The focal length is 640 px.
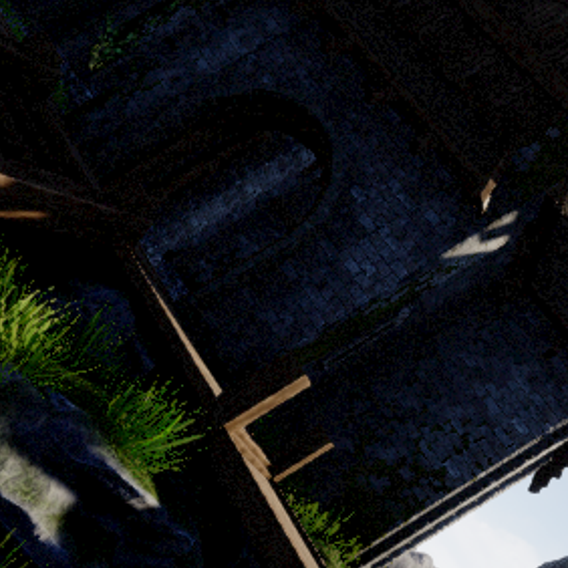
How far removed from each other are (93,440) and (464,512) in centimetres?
1239

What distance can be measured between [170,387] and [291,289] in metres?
2.58

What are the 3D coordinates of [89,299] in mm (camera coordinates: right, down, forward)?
(-2265, 237, 7610)

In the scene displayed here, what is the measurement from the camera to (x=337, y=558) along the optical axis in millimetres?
10162

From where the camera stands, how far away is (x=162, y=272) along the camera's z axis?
2031cm

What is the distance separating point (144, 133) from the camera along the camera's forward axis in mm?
11870

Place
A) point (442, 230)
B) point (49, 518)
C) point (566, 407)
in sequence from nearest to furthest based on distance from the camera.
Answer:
point (49, 518), point (442, 230), point (566, 407)

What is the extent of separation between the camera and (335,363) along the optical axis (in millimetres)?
11535

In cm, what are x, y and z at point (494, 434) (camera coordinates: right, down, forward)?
(391, 284, 1162)

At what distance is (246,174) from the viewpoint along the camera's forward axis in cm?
1519

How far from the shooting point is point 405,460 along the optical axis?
458 inches

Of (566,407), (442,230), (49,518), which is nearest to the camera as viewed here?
(49,518)

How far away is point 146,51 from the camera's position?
17484 mm

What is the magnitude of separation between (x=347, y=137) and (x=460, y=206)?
2328 mm

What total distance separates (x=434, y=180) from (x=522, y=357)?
3999mm

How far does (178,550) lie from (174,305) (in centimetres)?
483

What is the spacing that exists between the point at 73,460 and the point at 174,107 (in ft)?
28.4

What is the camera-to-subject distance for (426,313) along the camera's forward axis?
12.3m

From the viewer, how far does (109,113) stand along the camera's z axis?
1250cm

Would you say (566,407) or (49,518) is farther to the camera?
(566,407)

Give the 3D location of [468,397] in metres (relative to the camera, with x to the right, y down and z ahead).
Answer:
(3.51, 2.23, 12.02)
